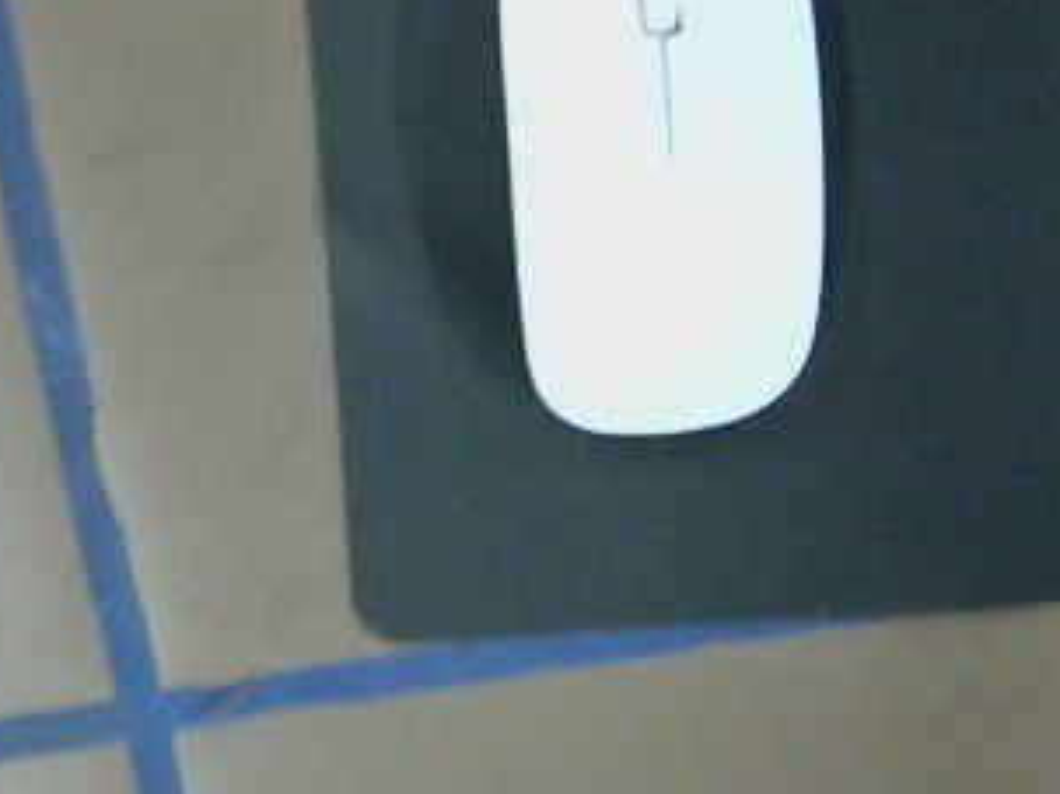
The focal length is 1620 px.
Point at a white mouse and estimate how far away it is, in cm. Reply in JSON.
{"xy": [662, 61], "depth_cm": 30.0}
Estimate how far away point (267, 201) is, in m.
0.321
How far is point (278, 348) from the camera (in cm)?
32.8
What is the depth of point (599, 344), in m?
0.316
